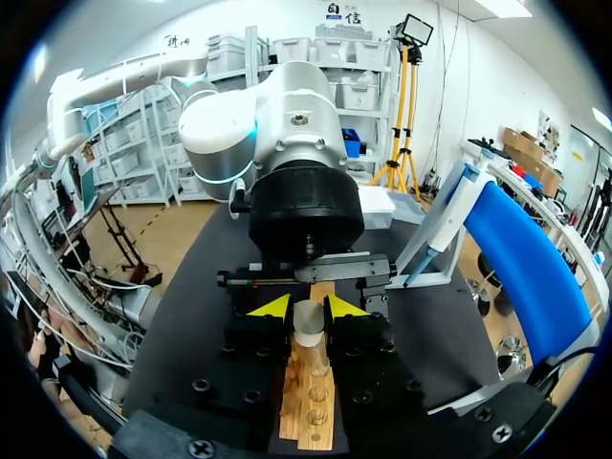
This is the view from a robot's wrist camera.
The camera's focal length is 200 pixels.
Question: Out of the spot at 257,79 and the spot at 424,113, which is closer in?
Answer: The spot at 257,79

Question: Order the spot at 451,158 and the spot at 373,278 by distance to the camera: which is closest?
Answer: The spot at 373,278

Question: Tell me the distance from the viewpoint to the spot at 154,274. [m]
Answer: 1.28 meters

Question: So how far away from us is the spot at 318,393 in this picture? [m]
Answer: 0.16 meters

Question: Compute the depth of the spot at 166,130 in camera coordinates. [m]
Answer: 1.58 meters

